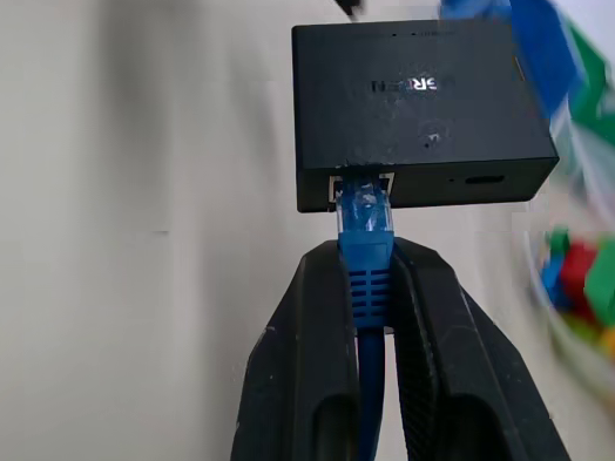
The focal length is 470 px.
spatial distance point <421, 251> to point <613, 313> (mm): 266
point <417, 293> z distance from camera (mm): 75
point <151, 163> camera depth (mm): 199
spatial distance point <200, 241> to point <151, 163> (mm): 40
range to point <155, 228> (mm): 188
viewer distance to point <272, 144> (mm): 242
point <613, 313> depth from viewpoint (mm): 287
